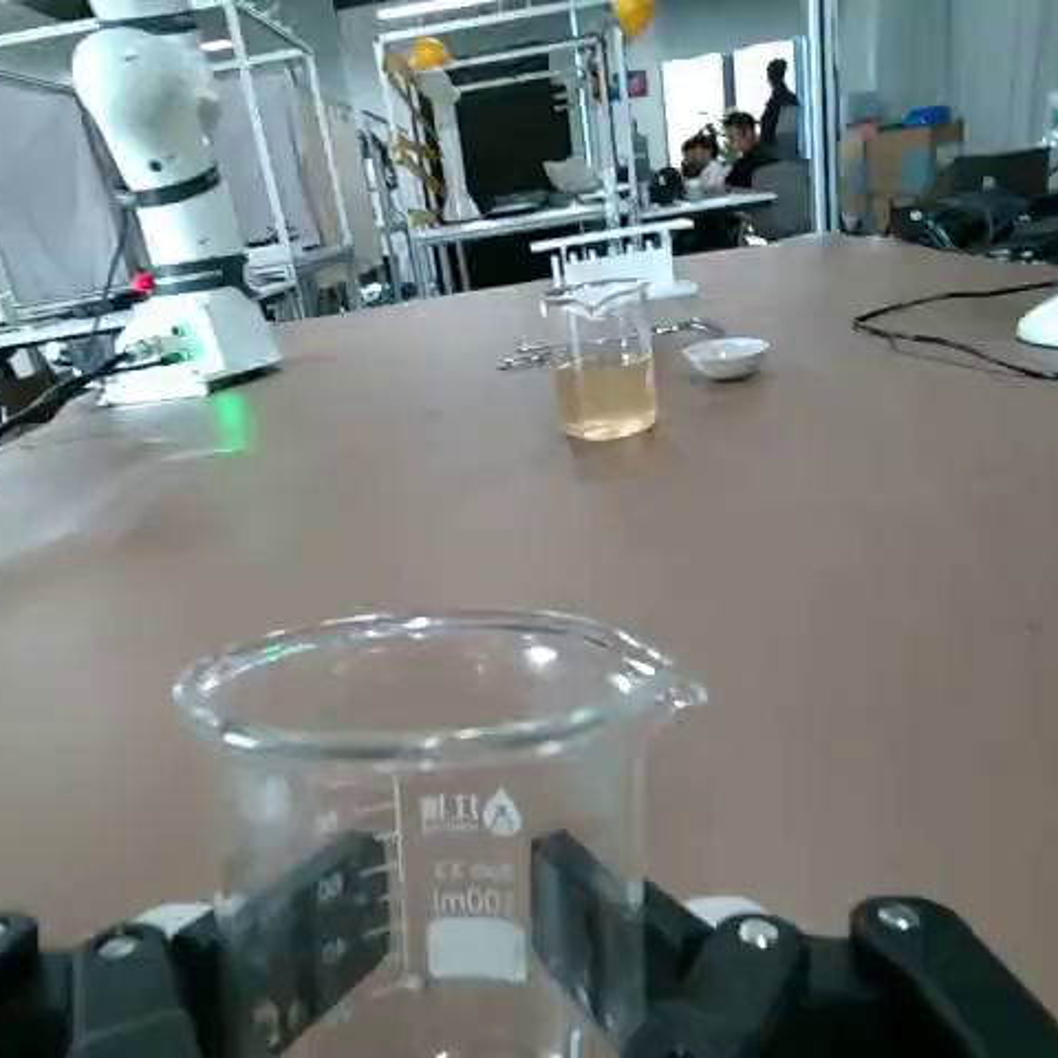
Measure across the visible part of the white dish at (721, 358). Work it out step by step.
Actual span: about 6.1 cm
Edges: (686, 359), (763, 359)
Span in pixels = 763 - 686 = 77 px
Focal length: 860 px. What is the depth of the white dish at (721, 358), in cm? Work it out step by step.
Depth = focal length * actual span / span in pixels = 860 * 6.1 / 77 = 68.1 cm
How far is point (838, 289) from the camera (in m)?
1.04
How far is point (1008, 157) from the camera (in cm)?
140.0
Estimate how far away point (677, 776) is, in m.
0.26
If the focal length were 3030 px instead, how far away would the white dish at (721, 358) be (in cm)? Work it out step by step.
Depth = focal length * actual span / span in pixels = 3030 * 6.1 / 77 = 240.0 cm
